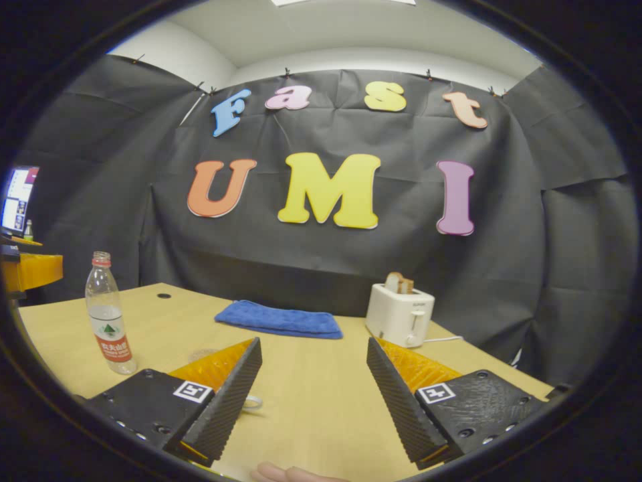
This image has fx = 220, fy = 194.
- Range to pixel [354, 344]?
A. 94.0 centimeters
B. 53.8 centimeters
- B
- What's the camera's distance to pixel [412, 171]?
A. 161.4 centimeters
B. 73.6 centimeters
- B
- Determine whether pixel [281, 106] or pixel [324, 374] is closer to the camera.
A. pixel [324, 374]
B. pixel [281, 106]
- A
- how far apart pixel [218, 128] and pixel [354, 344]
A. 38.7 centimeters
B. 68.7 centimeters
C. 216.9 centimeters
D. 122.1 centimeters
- D
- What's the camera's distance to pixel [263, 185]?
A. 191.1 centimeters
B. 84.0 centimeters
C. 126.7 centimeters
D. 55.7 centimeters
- B
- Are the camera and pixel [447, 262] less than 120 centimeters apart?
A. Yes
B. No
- A
